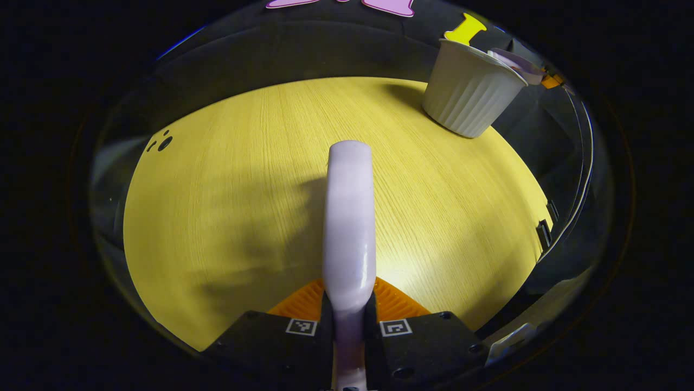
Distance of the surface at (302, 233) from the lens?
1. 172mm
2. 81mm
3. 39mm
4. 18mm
1.
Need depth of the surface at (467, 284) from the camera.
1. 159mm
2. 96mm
1.
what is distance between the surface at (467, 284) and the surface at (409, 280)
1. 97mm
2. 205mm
1.
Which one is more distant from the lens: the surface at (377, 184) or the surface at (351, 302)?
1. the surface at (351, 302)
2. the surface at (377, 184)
2.
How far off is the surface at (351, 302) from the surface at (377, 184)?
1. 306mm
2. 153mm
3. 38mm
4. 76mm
2.
